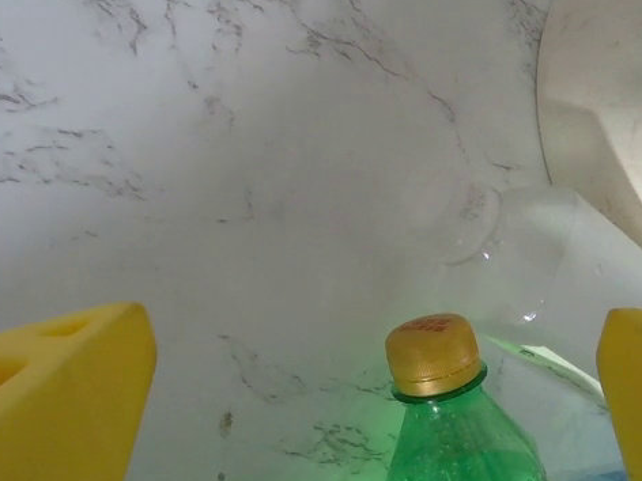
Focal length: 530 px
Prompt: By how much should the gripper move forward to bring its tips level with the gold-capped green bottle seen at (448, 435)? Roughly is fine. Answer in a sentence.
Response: Only counting the approach direction, the gold-capped green bottle seen at (448, 435) is forward of the fingertip plane by 4 cm.

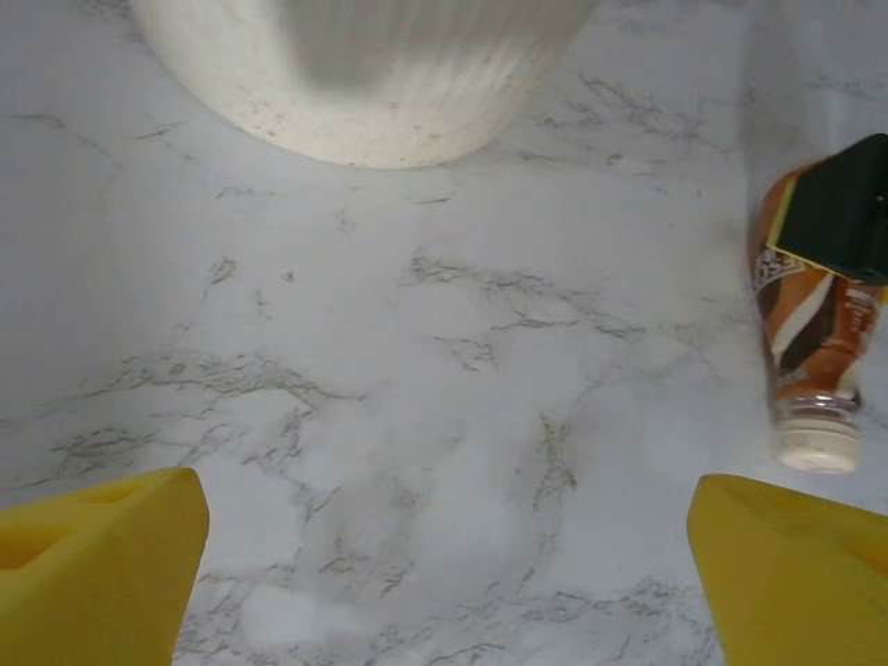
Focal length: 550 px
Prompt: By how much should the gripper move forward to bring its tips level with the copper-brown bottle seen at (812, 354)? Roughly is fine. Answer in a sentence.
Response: Only counting the approach direction, the copper-brown bottle seen at (812, 354) is forward of the fingertip plane by 16 cm.

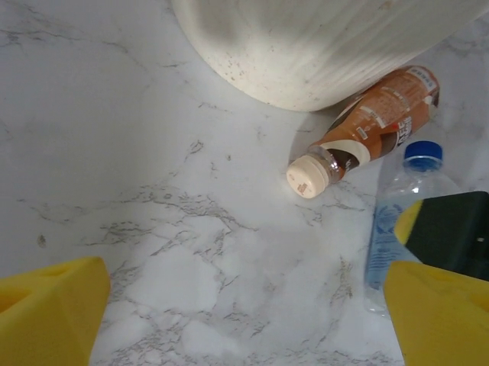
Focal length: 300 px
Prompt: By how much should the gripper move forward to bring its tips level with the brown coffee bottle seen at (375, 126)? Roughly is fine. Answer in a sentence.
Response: Only counting the approach direction, the brown coffee bottle seen at (375, 126) is forward of the fingertip plane by 16 cm.

